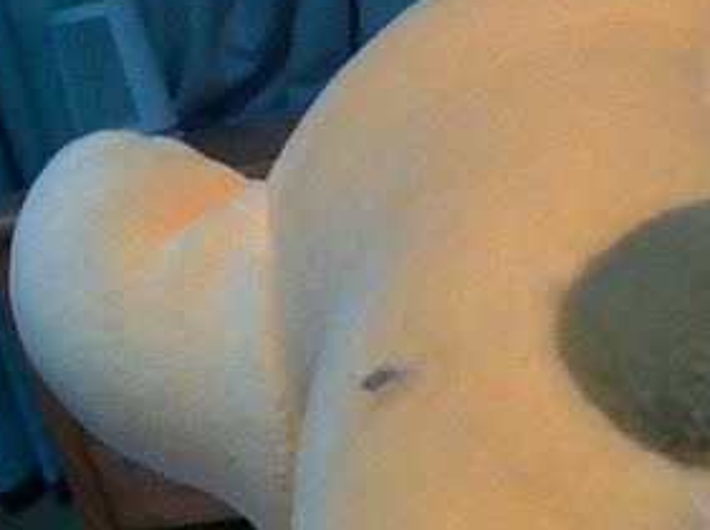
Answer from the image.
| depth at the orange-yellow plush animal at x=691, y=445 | 2.3 inches |
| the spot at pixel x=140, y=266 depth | 5.1 inches |
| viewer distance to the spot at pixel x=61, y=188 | 5.7 inches |
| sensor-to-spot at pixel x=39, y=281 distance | 5.3 inches |
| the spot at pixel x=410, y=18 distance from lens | 4.8 inches |
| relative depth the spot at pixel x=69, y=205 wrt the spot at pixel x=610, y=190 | 2.7 inches |
